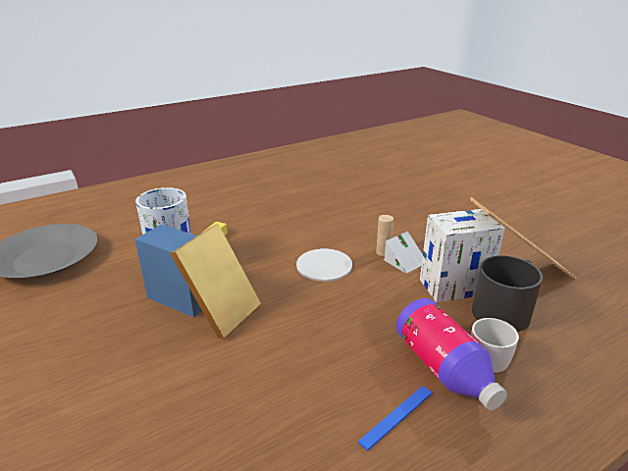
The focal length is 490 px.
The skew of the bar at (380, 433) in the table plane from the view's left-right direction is 43 deg.
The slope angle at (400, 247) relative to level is 38 deg.
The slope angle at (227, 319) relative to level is 60 deg.
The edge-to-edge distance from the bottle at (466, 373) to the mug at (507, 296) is 73 mm.
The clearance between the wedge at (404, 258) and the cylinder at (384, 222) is 7 mm.
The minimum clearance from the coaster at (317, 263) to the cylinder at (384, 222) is 55 mm.
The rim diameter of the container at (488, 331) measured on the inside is 54 mm.
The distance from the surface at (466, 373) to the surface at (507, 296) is 161 mm.
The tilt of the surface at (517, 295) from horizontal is 90 deg.
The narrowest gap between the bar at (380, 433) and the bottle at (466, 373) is 17 mm.
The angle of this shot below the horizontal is 30 deg.
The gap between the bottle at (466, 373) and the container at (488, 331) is 5 mm.
